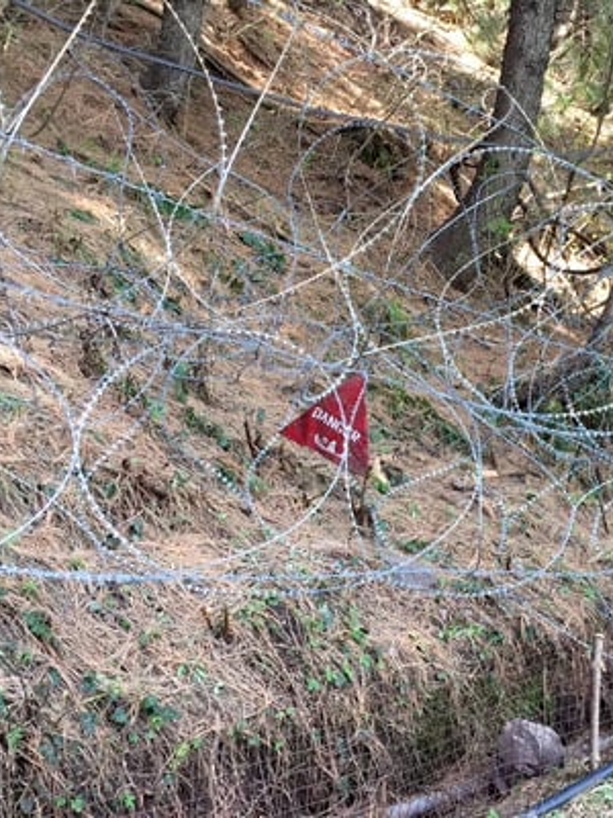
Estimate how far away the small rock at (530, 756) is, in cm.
415.2
